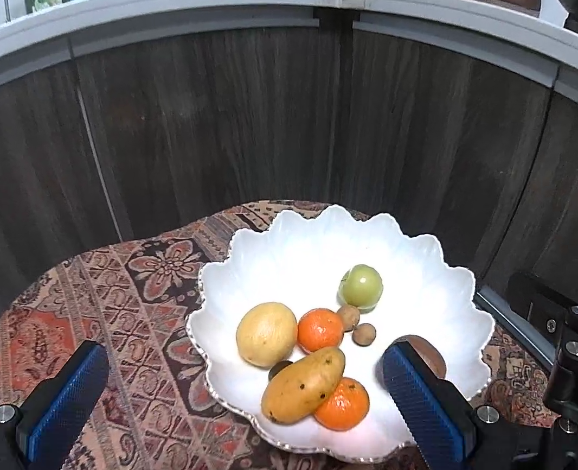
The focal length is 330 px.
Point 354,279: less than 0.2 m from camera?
no
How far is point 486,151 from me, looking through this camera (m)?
Point 486,151 sits about 0.388 m away.
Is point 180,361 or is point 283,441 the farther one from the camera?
Point 180,361 sits farther back.
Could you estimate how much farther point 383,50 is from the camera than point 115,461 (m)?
0.255 m, approximately.
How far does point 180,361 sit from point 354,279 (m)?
About 0.194 m, straight-line.
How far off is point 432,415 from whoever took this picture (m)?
Its depth is about 0.075 m.
